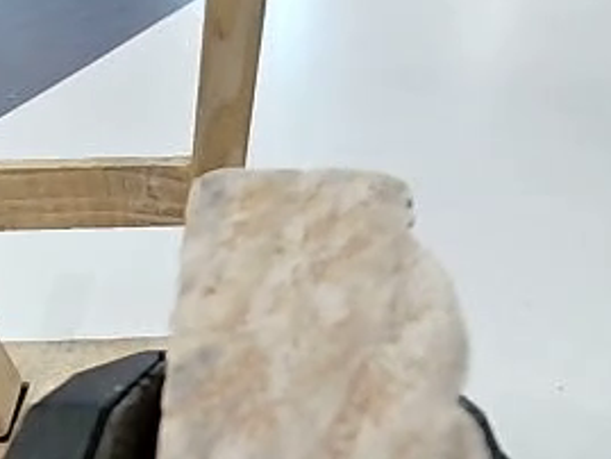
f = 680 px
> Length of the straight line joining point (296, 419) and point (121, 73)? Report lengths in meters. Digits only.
0.685
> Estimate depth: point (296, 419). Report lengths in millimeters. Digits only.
58
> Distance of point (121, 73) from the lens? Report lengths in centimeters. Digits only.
69.8
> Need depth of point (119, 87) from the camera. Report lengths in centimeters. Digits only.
67.2
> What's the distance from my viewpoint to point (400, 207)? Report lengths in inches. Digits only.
3.1
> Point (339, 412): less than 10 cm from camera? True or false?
true
